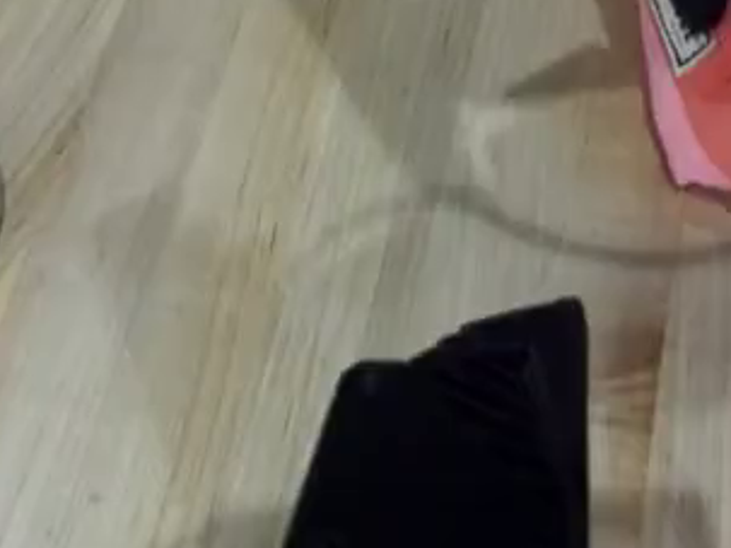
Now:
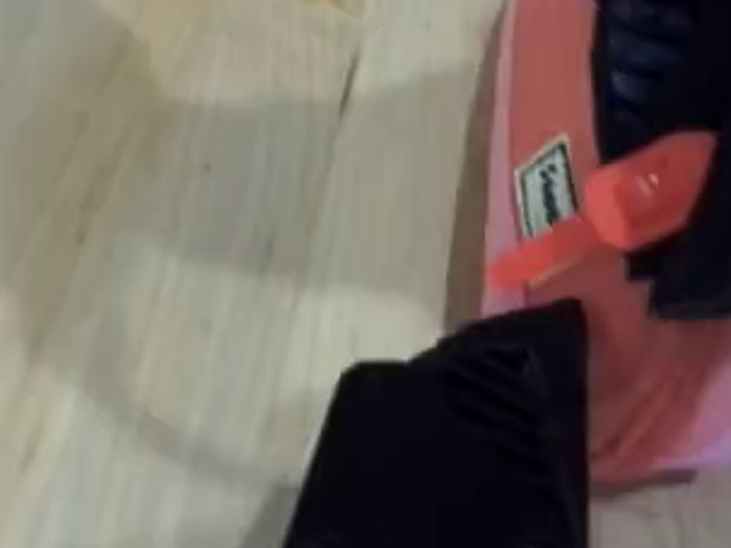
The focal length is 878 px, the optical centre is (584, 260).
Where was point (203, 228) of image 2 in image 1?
[404, 23]
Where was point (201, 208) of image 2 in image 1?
[402, 9]
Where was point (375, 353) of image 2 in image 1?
[522, 110]
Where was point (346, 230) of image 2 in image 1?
[503, 20]
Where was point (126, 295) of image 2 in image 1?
[357, 73]
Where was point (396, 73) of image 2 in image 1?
out of view
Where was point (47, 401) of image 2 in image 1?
[314, 142]
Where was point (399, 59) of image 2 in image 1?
out of view
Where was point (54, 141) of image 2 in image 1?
out of view
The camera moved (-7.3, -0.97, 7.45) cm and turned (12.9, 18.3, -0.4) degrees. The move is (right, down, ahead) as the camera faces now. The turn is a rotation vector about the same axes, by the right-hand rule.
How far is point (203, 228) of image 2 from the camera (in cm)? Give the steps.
In image 1: (404, 23)
Lens distortion: small
Without the rotation = (404, 23) rotated by (-12.9, -18.3, 0.4) degrees = (93, 209)
Parallax in x = 93 - 203 = -110 px
Pixels from centre = 93 - 584 = -491 px
Depth = (focal length · move right - pixels from centre · move ahead) / parallax = (878 · (-7.3) - (-491) · 7.45) / (-110) = (-6409.4 - (-3657.95)) / (-110) = -2751.45 / (-110) = 25.0 cm
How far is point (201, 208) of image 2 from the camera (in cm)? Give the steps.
In image 1: (402, 9)
Lens distortion: small
Without the rotation = (402, 9) rotated by (-12.9, -18.3, 0.4) degrees = (92, 194)
Parallax in x = 92 - 201 = -109 px
Pixels from centre = 92 - 584 = -492 px
Depth = (focal length · move right - pixels from centre · move ahead) / parallax = (878 · (-7.3) - (-492) · 7.45) / (-109) = (-6409.4 - (-3665.4)) / (-109) = -2744 / (-109) = 25.2 cm
